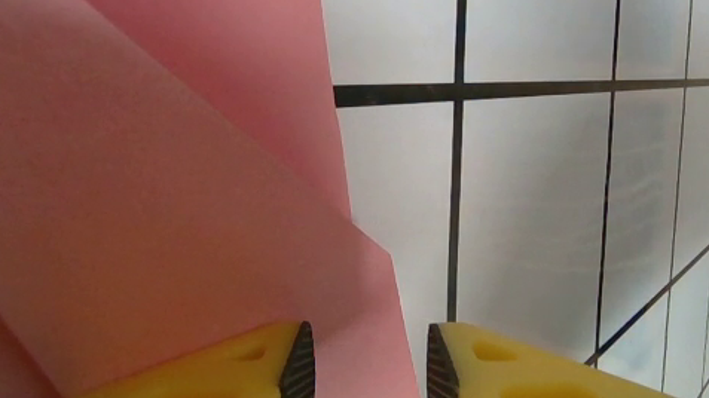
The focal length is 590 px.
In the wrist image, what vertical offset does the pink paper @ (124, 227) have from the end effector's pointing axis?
up by 31 millimeters
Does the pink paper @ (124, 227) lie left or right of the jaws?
left
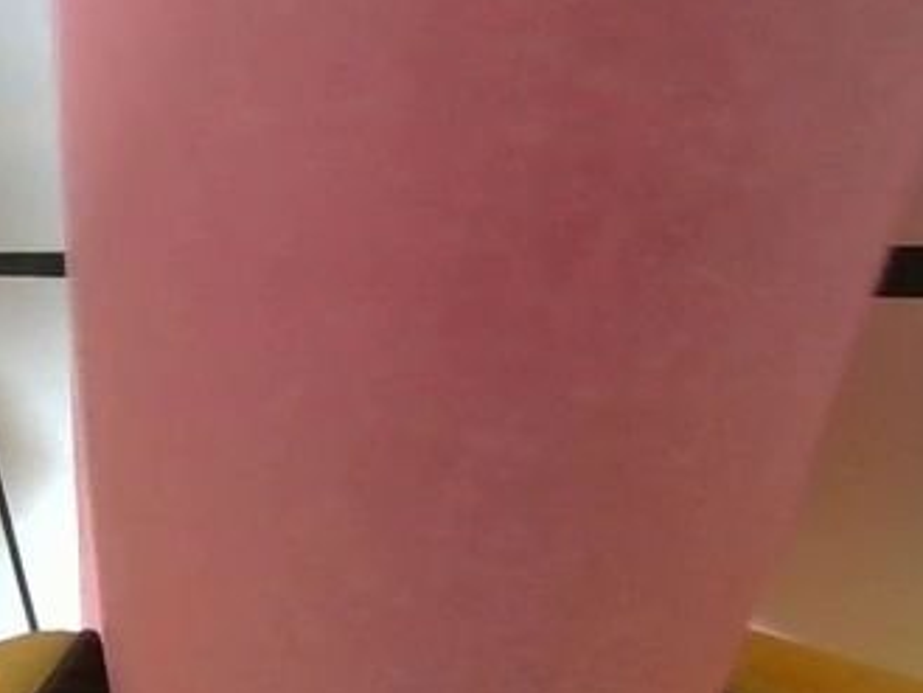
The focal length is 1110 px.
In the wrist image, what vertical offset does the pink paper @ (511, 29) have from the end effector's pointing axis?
up by 60 millimeters
